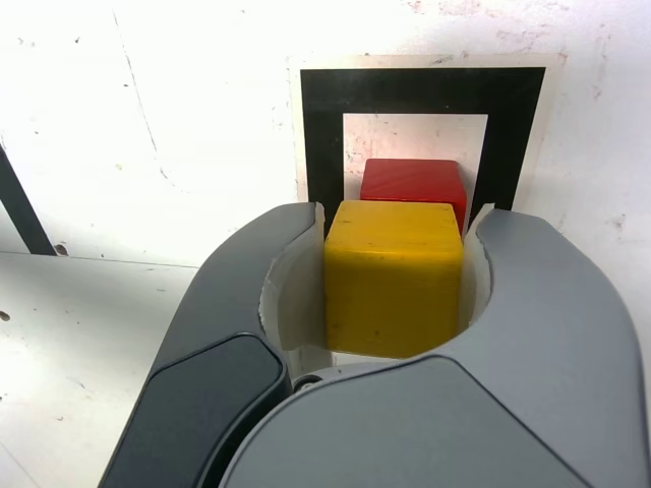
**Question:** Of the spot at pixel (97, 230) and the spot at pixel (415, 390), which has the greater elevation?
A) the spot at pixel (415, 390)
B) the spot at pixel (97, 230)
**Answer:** A) the spot at pixel (415, 390)

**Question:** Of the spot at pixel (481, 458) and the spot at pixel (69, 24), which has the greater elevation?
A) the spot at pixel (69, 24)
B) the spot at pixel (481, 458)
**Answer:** B) the spot at pixel (481, 458)

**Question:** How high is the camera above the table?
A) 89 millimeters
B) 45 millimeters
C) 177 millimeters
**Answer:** C) 177 millimeters

